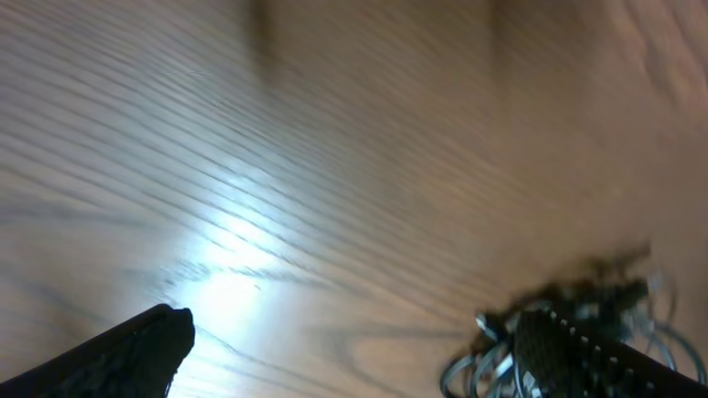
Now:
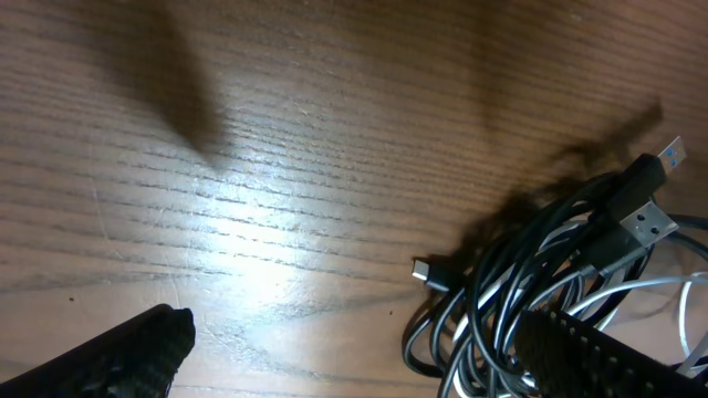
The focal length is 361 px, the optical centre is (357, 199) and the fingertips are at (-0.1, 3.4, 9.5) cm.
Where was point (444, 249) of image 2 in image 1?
[497, 308]
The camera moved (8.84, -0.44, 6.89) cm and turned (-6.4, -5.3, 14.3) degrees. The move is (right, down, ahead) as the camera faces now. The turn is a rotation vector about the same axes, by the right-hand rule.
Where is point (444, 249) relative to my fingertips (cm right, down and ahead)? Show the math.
In image 1: (497, 308)
Lens distortion: small
With the camera's turn undone = (497, 308) rotated by (6.4, 5.3, -14.3) degrees = (552, 227)
Parallax in x = 552 − 444 = 108 px
Pixels from centre = 552 − 357 = 195 px
Depth = (focal length × move right − pixels from centre × move ahead) ÷ parallax = (361 × 8.84 − 195 × 6.89) ÷ 108 = (3191.24 − 1343.55) ÷ 108 = 1847.69 ÷ 108 = 17.1 cm
Right of the camera = (x − centre x) × depth ÷ focal length = (444 − 357) × 17.1 ÷ 361 = 4.1 cm
Down from the camera = (y − centre y) × depth ÷ focal length = (249 − 199) × 17.1 ÷ 361 = 2.4 cm
From the fingertips = (right, down, depth) − fingertips = (4.1, 2.4, 17.1) − (-0.1, 3.4, 9.5) = (4.2, -1.0, 7.6) cm
Between the fingers? no
